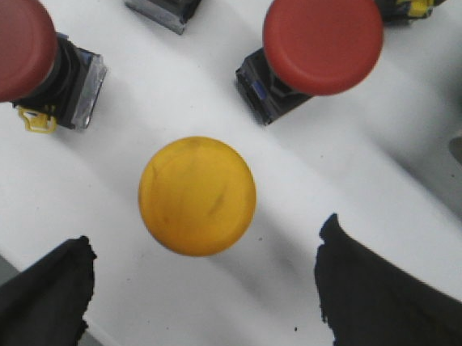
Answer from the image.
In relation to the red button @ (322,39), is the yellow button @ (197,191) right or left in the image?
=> left
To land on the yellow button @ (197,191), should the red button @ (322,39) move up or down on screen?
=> down
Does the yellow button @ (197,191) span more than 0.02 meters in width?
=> yep
